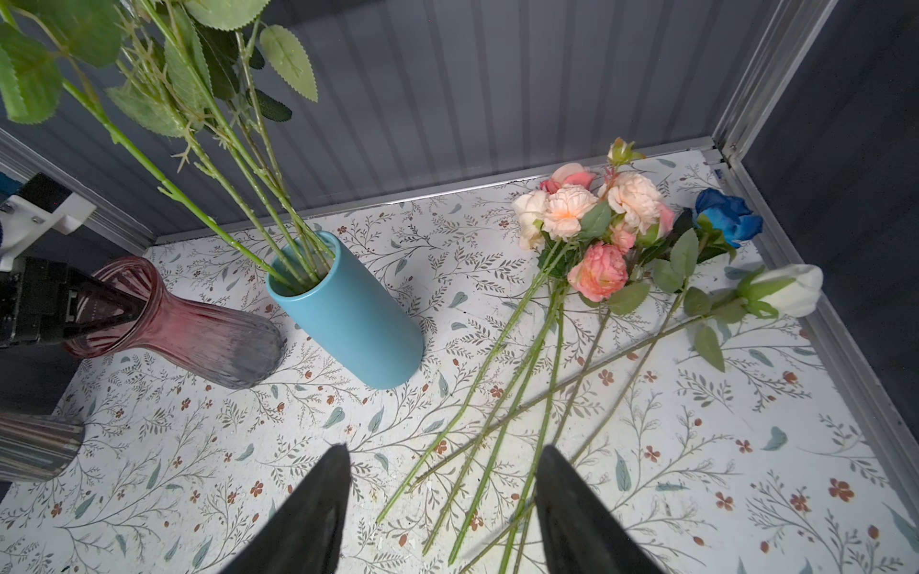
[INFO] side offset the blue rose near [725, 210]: Right 0.323m
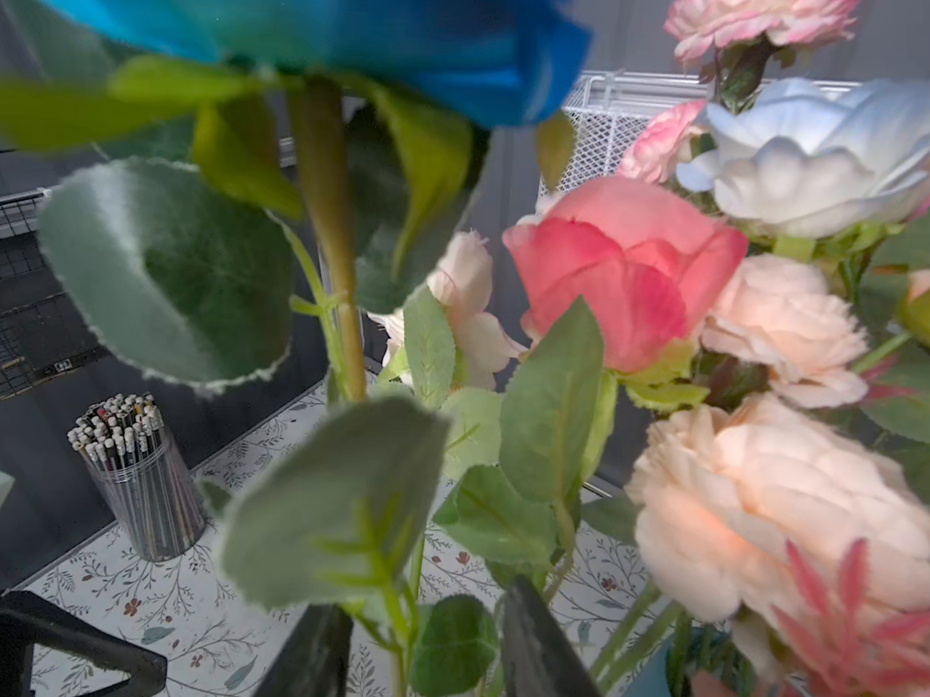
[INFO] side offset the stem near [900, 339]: Right 0.159m
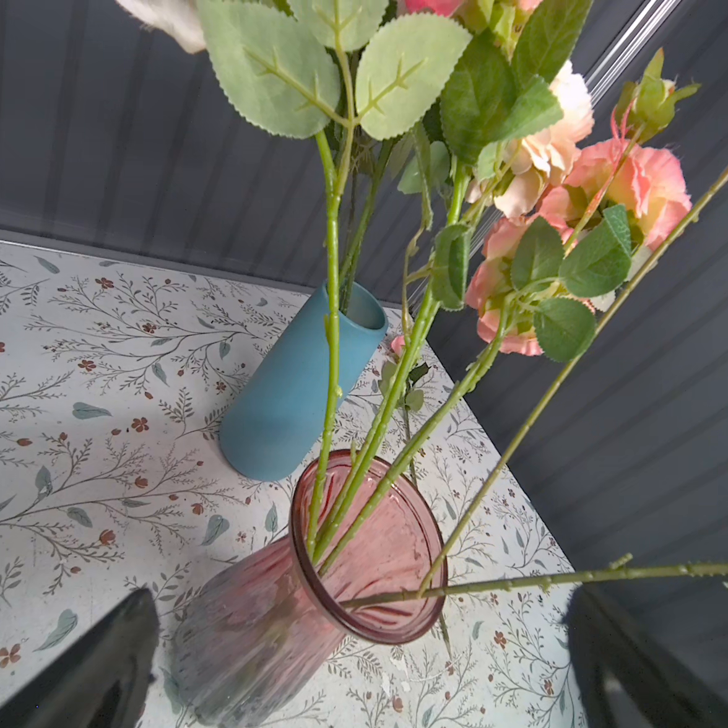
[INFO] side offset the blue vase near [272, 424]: Left 0.086m
